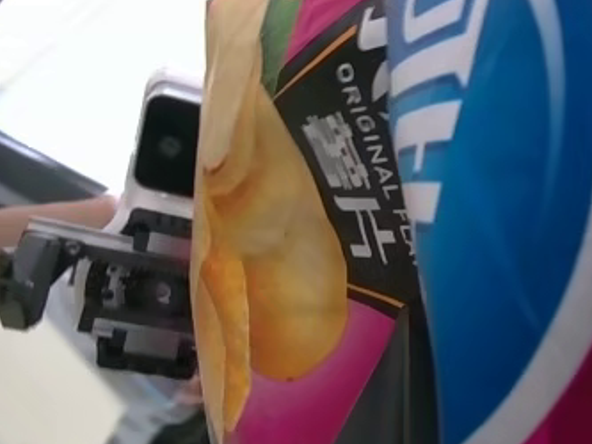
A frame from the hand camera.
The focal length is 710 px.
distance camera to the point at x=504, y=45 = 61 mm
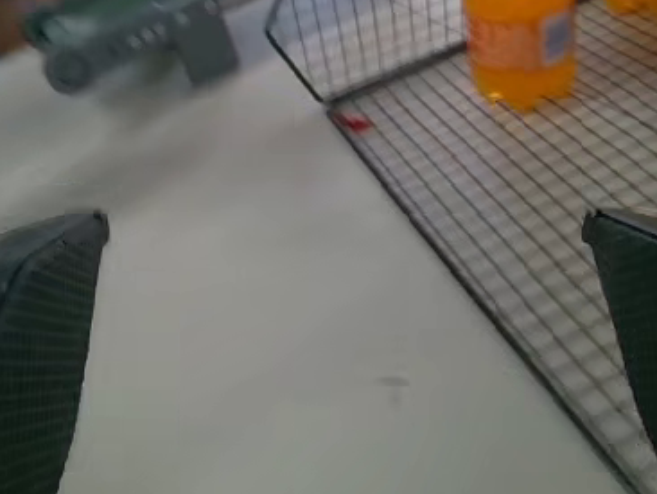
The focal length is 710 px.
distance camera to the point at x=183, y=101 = 530 mm
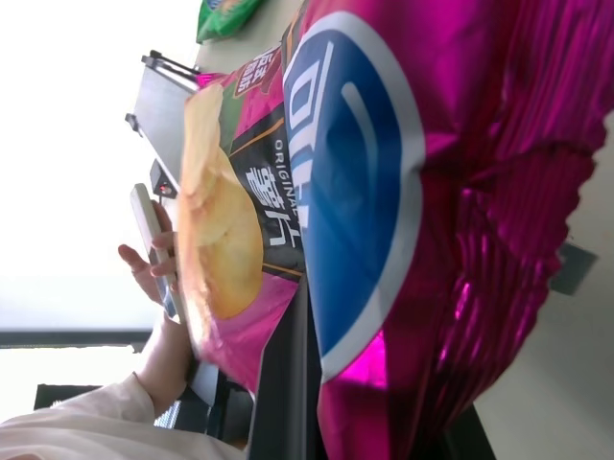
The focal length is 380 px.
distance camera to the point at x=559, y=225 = 54 mm
